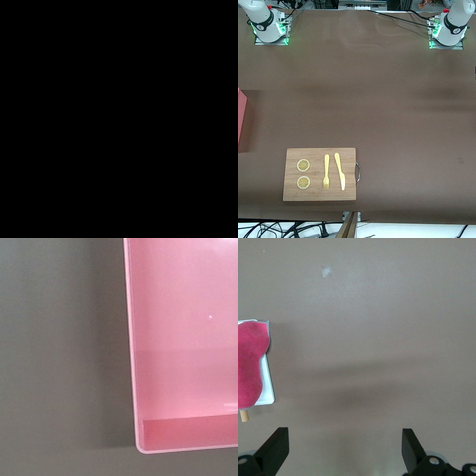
In this image, the depth of the spot at x=221, y=336 is roughly 581 mm.
The actual distance between the spot at x=65, y=241 and the spot at x=216, y=368 is close to 284 mm.
Looking through the camera, the spot at x=90, y=325 is about 573 mm away.
From the lens, the spot at x=211, y=398 is about 597 mm away.
A straight line from the spot at x=90, y=325 to the spot at x=211, y=398 would be 215 mm long.
The z-distance from the camera to the spot at x=150, y=442 is 525 mm.
The scene depth at the spot at x=19, y=427 is 597 mm.
From where the picture was taken, the spot at x=65, y=241 is about 551 mm away.
